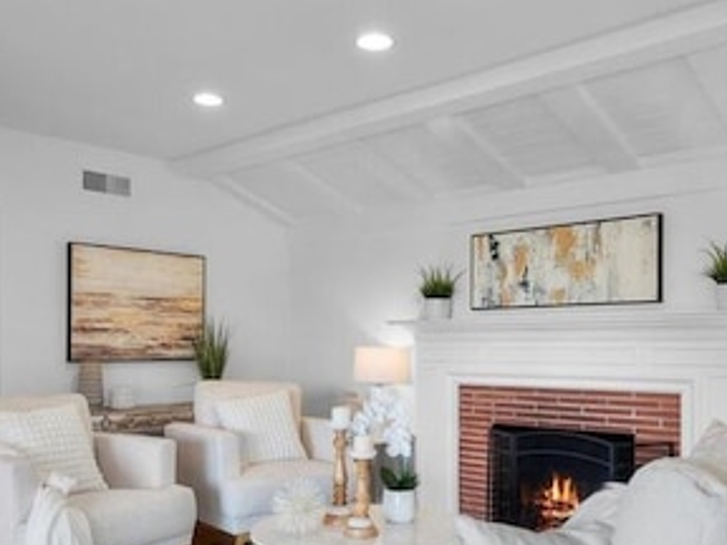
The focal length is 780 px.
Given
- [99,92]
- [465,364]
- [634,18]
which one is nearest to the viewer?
[634,18]

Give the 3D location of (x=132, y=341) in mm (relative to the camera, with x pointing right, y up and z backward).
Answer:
(-1492, -465, -5125)

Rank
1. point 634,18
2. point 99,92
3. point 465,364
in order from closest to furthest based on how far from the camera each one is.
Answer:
1. point 634,18
2. point 99,92
3. point 465,364

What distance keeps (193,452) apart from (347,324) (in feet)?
5.67

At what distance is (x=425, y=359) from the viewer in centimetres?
503

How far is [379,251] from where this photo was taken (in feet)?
18.1

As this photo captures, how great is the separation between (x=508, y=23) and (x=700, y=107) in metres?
1.15

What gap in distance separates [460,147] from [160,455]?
2.38m

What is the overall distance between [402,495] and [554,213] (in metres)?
2.23

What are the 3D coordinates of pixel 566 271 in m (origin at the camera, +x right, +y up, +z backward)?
(1.18, 0.00, -4.49)

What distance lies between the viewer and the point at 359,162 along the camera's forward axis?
5107 mm

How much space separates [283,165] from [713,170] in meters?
2.70

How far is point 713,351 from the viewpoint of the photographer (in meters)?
3.83

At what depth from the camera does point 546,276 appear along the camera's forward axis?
4570mm

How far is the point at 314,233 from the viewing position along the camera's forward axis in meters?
5.97

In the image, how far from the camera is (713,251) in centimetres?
392

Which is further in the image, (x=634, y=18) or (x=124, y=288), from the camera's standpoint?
(x=124, y=288)

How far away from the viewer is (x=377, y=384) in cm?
525

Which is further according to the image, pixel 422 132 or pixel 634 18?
pixel 422 132

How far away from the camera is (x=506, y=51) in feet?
11.4

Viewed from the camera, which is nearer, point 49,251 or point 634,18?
point 634,18

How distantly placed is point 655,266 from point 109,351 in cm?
332

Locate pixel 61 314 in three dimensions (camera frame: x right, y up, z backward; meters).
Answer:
(-1.84, -0.27, -4.86)
